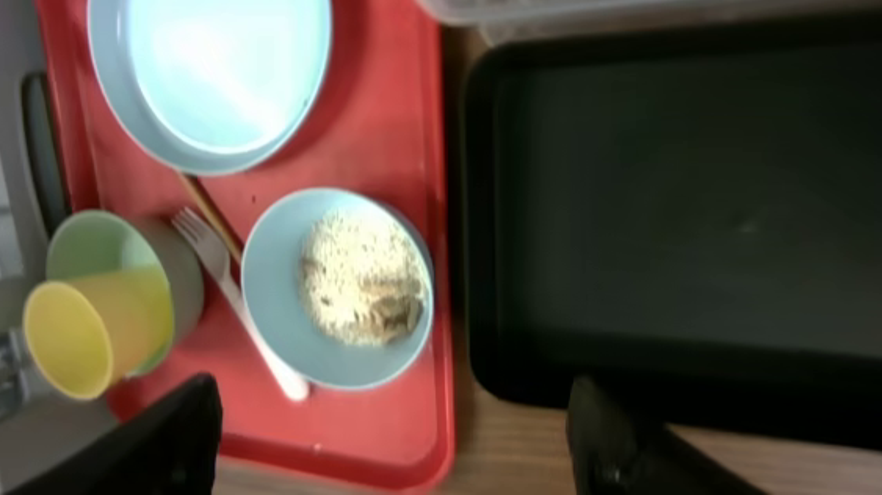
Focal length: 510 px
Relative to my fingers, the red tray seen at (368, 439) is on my left.
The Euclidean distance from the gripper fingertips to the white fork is 12.1 inches.
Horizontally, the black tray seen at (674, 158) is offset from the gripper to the right.
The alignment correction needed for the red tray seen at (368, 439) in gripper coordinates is 0.7 inches to the left and 8.7 inches down.
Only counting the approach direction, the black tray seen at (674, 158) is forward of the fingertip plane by 6.8 inches.
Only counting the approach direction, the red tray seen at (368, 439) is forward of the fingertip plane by 7.2 inches.
